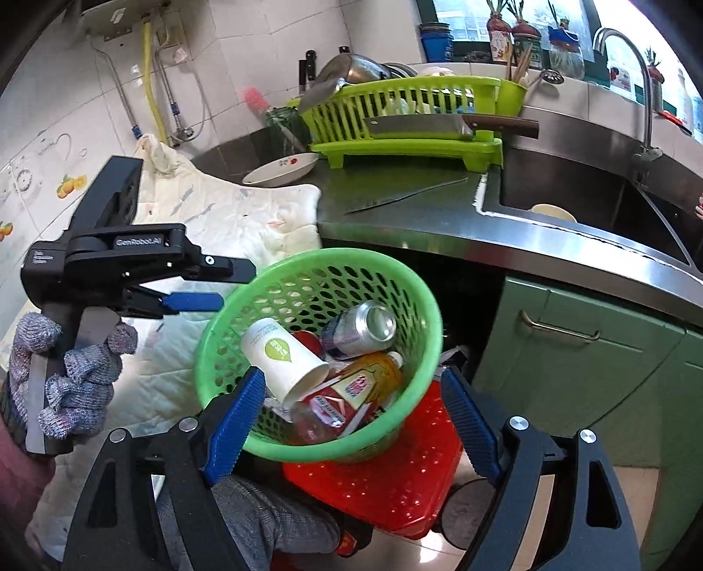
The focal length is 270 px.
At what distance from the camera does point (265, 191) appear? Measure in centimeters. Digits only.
47.2
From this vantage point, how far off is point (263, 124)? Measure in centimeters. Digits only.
66.6
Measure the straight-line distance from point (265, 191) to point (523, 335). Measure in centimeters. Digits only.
50.5
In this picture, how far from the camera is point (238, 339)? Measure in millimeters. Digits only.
338
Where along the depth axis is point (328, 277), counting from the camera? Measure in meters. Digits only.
0.377
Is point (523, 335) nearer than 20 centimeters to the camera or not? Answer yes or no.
No
